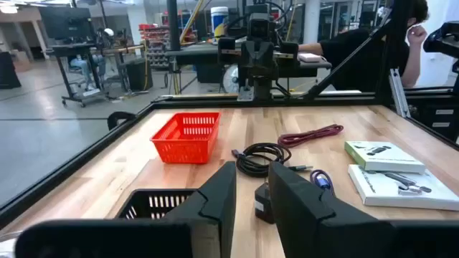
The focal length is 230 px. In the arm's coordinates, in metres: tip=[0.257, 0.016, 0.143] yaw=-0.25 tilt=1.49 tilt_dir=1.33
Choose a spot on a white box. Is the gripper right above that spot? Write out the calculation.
White box: at (378, 189)
Spot straight below the gripper: below the image
Error right in the image ≈ 0.179 m
Error up in the image ≈ 0.158 m
Image right, in the arm's axes = (cos(yaw), sin(yaw)) = (cos(-0.25), sin(-0.25)) = (0.969, -0.247)
Image up, in the arm's axes = (-sin(yaw), cos(yaw)) = (0.247, 0.969)
Move = error right * image right + error up * image up = 0.179 * (0.969, -0.247) + 0.158 * (0.247, 0.969) = (0.212, 0.109) m
Goal = tip + move = (0.257, 0.016) + (0.212, 0.109) = (0.469, 0.125) m
Length of the move = sqrt(0.212^2 + 0.109^2) = 0.238 m
Lined up (within 0.02 m)? 0.238 >= 0.02, so no
